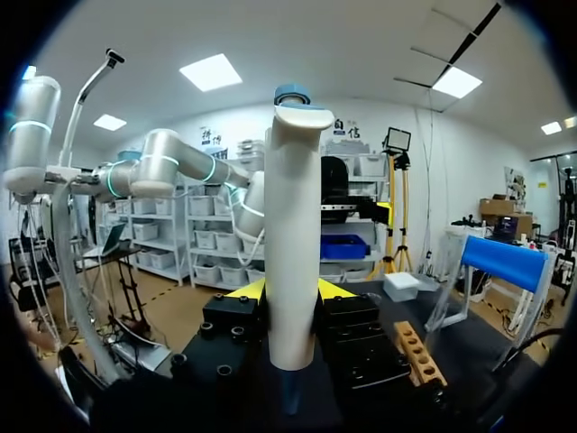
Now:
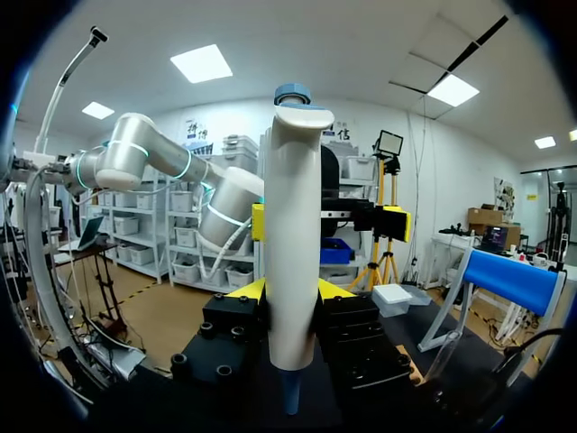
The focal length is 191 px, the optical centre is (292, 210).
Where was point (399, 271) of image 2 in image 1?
[414, 265]
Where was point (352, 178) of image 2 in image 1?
[363, 175]
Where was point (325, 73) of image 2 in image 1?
[331, 74]
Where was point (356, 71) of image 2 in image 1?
[361, 70]
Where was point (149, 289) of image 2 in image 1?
[170, 291]
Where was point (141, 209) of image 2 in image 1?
[160, 215]
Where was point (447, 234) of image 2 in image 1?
[459, 226]
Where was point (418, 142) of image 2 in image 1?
[427, 137]
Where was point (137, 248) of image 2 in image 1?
[157, 253]
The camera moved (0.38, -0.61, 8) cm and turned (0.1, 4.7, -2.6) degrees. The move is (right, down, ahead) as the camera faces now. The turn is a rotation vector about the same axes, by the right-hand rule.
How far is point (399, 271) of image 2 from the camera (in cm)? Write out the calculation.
Same point in image 1: (414, 265)
Lens distortion: too large to triangulate
Estimated depth ≈ 228.4 cm
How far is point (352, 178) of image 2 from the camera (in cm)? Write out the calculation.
Same point in image 1: (363, 175)
Lens distortion: small
With the camera's turn undone = (363, 175) rotated by (-0.1, -4.7, 2.6) degrees = (347, 179)
Disparity in x = 347 − 352 = -5 px, too small to triangulate
Estimated depth ≈ 183.0 cm
